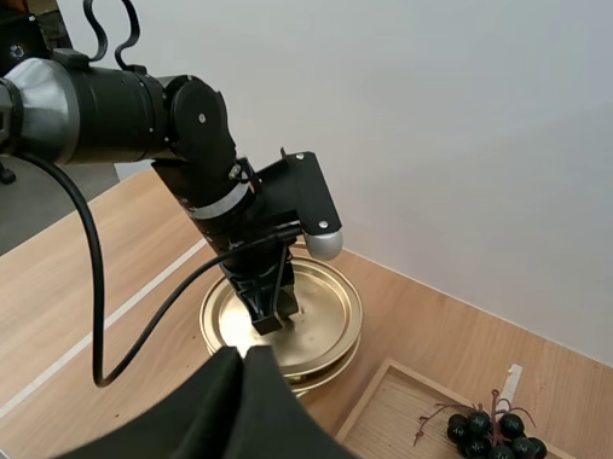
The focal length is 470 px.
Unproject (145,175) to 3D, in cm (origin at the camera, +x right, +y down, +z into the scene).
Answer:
(-28.1, -9.4, 81.6)

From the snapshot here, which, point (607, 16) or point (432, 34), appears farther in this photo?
point (432, 34)

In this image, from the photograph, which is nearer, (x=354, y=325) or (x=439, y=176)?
(x=354, y=325)

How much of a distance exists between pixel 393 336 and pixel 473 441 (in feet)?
0.54

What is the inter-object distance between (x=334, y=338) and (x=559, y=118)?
29.3 cm

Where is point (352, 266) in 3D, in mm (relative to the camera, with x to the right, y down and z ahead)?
(64, 52, 662)

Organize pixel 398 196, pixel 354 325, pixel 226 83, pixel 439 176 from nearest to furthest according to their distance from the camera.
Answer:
pixel 354 325 → pixel 439 176 → pixel 398 196 → pixel 226 83

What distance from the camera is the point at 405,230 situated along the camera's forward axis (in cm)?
60.1

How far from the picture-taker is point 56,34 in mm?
2244

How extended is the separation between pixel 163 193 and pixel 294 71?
344 millimetres

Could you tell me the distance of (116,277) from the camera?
0.64 metres

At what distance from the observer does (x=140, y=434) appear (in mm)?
67

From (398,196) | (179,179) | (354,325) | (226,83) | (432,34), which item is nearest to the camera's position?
(179,179)

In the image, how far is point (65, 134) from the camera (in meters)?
0.26

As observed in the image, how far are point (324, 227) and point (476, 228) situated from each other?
0.831 feet

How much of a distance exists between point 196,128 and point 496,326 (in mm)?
457

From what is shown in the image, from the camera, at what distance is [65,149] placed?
0.875 ft

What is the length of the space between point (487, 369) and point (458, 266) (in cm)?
12.6

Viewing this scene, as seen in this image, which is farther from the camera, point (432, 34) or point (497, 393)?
point (497, 393)

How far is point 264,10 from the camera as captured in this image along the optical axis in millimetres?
519

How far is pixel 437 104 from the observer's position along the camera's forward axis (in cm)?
47.5

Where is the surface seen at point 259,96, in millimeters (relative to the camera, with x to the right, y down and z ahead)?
(-60, -170, 600)

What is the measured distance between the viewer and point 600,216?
0.45 metres
